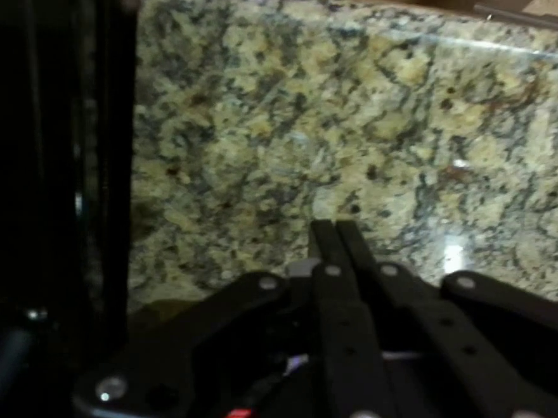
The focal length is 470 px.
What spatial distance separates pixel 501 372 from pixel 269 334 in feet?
0.187

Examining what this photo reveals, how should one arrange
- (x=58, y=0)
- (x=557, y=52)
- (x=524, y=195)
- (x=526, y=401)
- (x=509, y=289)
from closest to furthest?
(x=526, y=401)
(x=509, y=289)
(x=58, y=0)
(x=557, y=52)
(x=524, y=195)

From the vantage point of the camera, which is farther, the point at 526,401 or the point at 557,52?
the point at 557,52

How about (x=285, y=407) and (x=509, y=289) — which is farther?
(x=509, y=289)

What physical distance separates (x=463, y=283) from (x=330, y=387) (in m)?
0.062

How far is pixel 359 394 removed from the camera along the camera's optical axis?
2.96 inches

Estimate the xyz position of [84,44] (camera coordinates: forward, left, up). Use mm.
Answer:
(186, 80, 67)

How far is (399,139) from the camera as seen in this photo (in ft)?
0.899

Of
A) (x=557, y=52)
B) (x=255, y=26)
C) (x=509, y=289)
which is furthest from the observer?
(x=557, y=52)

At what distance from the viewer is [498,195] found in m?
0.299

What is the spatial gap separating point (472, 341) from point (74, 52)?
174 mm

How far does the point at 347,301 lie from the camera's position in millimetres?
110

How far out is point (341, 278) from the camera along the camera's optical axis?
126 millimetres

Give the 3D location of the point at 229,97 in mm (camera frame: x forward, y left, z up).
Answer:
(252, 27, 61)

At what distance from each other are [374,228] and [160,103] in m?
0.153

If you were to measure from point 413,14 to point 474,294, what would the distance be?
0.177m

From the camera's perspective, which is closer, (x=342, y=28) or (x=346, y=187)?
(x=342, y=28)

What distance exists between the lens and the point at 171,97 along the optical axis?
24.9 cm

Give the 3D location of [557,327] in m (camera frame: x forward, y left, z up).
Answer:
(0.106, -0.061, -0.026)

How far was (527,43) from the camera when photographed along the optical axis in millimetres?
256

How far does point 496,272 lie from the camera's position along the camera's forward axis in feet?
1.078

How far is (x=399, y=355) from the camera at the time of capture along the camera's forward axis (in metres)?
0.099

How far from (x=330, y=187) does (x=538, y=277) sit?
0.549 ft
